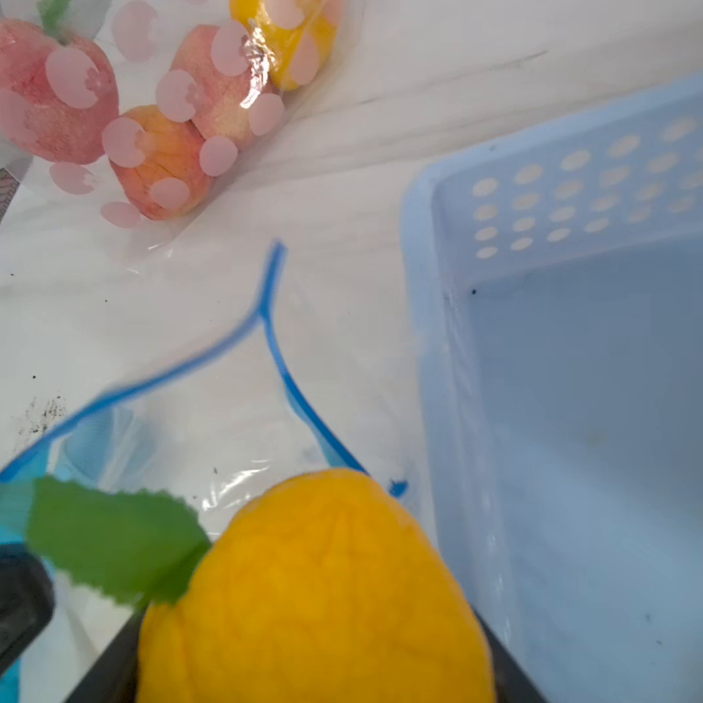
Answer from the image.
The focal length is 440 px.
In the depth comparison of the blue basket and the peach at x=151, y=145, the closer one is the blue basket.
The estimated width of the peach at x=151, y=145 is 5.2 cm.
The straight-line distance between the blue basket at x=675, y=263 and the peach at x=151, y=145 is 25.6 cm.
